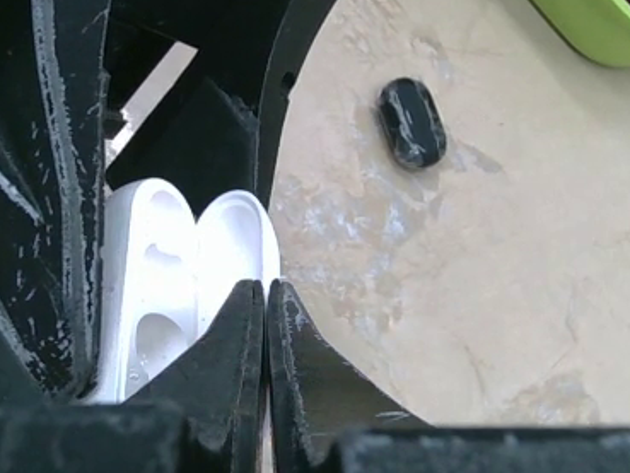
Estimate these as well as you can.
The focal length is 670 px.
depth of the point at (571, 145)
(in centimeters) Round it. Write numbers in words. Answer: Fifty-two centimetres
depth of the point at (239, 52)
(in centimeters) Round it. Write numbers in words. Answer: Nineteen centimetres
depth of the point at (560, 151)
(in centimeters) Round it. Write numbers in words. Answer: Fifty-two centimetres
